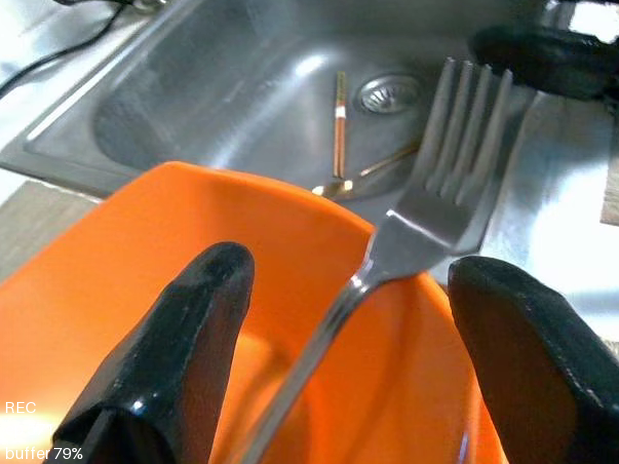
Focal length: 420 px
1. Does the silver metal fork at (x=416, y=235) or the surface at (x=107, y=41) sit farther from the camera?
The surface at (x=107, y=41).
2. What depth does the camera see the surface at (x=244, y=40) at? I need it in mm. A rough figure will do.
~568 mm.
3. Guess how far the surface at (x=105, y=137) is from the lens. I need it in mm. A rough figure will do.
~381 mm.
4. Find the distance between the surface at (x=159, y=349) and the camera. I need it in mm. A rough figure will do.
~63 mm.
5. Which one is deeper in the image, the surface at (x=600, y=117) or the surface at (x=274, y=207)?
The surface at (x=600, y=117).
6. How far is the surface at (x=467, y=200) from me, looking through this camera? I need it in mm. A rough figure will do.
~137 mm.
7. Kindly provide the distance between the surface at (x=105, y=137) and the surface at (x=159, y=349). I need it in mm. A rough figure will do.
~373 mm.
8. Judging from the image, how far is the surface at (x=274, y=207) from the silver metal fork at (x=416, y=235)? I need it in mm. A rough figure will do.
~61 mm.
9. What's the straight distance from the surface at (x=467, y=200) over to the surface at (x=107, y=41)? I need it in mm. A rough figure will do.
~485 mm.
